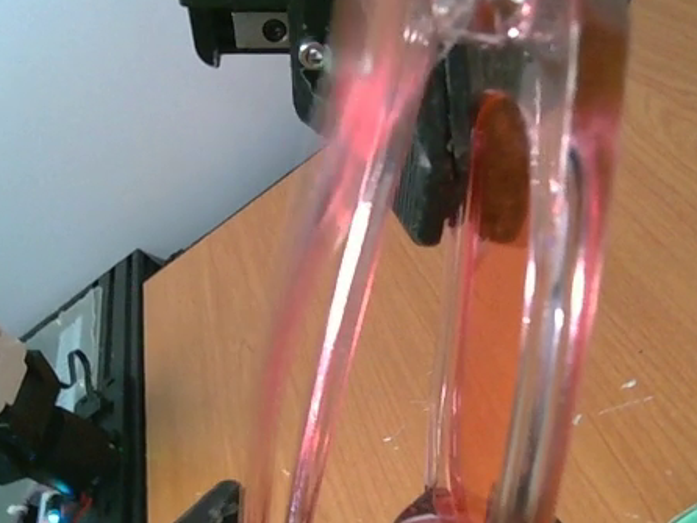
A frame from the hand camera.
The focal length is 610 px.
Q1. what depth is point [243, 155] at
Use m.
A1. 0.741 m

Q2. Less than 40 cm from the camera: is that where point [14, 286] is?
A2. No

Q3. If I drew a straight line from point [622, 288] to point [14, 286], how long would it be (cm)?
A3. 71.5 cm

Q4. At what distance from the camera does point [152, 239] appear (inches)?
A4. 30.7 in

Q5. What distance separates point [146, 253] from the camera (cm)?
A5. 78.8 cm

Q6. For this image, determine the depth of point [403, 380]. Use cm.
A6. 42.6 cm

